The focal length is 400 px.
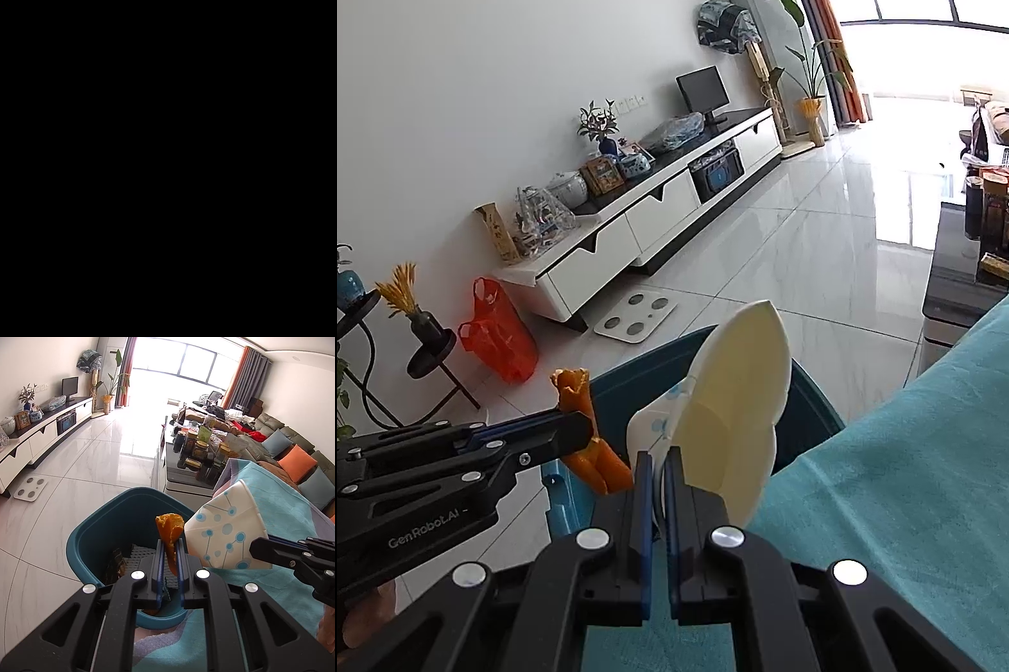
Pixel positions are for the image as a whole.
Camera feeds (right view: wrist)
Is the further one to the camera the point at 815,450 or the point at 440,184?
the point at 440,184

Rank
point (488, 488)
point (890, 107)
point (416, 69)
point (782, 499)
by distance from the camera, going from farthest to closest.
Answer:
point (890, 107), point (416, 69), point (782, 499), point (488, 488)

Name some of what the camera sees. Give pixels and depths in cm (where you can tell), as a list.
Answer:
- turquoise cloth [1004, 467]
- flattened paper cup [732, 397]: 13.0 cm
- orange peel [596, 446]: 18.7 cm

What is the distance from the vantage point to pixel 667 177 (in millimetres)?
1761

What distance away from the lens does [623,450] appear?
1.118ft

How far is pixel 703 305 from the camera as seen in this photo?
150.6 centimetres

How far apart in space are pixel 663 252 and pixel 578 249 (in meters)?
0.476

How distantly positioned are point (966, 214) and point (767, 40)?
238.4 cm

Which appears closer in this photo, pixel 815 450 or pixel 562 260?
pixel 815 450

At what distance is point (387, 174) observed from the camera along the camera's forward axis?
3.775ft

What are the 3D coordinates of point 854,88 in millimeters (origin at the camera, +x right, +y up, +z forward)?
(1525, 2087, 2565)

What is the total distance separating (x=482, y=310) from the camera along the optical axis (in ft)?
4.724

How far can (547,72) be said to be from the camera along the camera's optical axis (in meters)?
1.518

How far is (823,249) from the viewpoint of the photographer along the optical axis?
1.569 meters

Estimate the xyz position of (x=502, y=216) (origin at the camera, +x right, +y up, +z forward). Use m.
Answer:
(-0.733, 0.529, 1.541)

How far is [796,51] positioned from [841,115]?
749 mm

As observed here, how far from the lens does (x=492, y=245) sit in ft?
5.075

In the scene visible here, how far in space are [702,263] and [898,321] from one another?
35.91 inches
